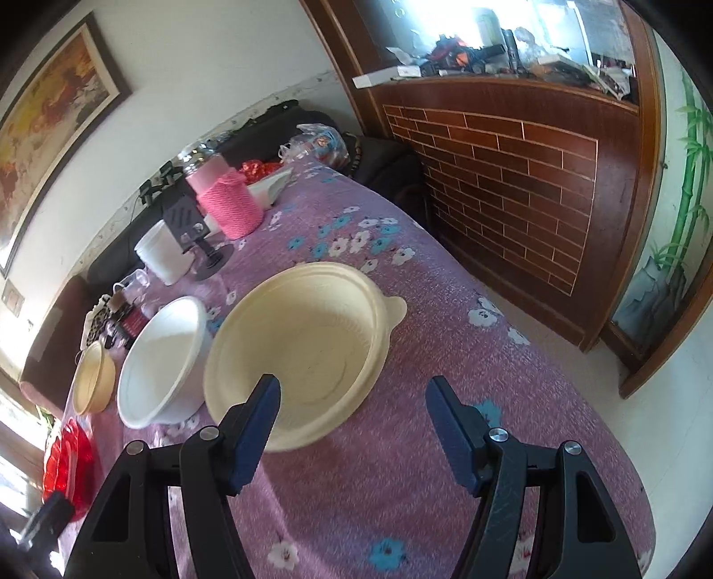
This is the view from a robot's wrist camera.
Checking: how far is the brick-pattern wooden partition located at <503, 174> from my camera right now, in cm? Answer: It's 64.0 centimetres away.
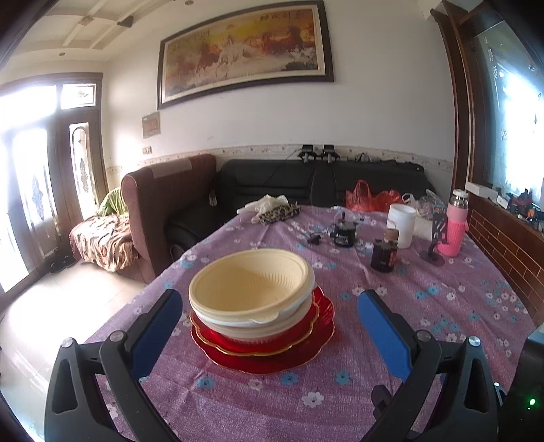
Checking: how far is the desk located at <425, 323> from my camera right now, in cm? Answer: It's 26.2 centimetres away.
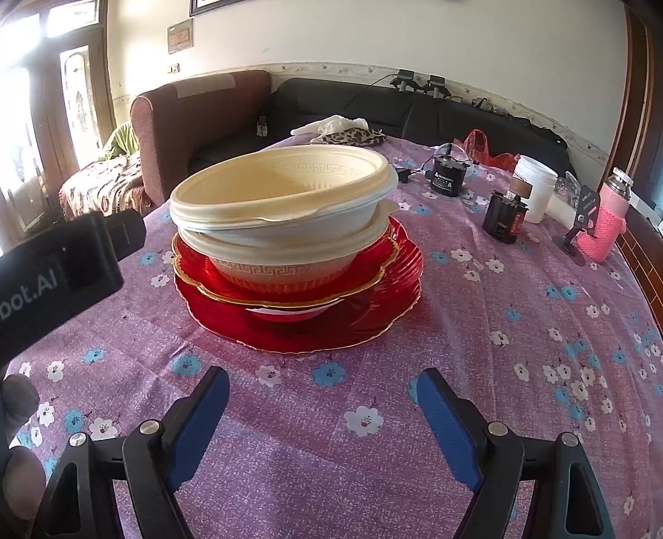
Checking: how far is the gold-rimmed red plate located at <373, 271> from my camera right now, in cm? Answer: It's 16.7 centimetres away.
